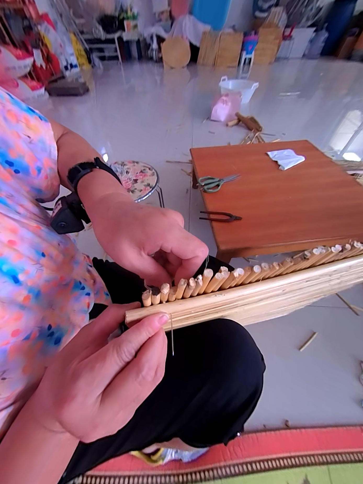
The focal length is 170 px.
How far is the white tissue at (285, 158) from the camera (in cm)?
89.7
